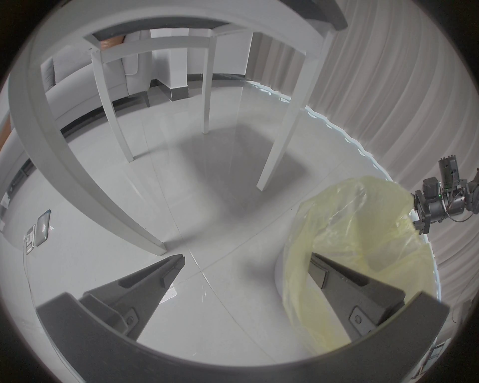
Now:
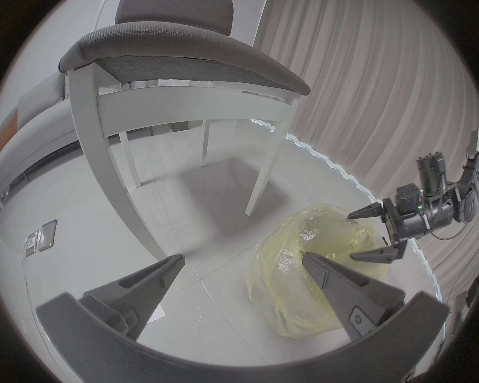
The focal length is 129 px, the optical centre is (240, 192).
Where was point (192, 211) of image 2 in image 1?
[192, 185]
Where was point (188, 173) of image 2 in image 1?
[188, 142]
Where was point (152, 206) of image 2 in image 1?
[146, 183]
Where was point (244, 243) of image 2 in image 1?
[256, 224]
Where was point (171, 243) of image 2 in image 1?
[167, 227]
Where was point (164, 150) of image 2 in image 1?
[162, 120]
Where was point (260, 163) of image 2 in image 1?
[272, 131]
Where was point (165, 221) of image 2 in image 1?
[160, 199]
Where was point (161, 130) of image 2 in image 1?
[159, 100]
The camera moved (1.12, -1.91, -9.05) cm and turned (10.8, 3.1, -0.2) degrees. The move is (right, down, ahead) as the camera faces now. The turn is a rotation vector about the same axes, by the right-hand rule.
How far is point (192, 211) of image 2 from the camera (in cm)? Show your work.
Same point in image 1: (192, 185)
Lens distortion: small
Without the rotation = (192, 185) rotated by (-10.8, -3.1, 0.2) degrees = (183, 209)
Parallax in x = 183 - 192 = -9 px, too small to triangulate
Depth ≈ 46.1 cm
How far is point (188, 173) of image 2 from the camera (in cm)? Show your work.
Same point in image 1: (188, 142)
Lens distortion: small
Without the rotation = (188, 142) rotated by (-10.8, -3.1, 0.2) degrees = (183, 167)
Parallax in y = 167 - 173 = -6 px, too small to triangulate
Depth ≈ 60.8 cm
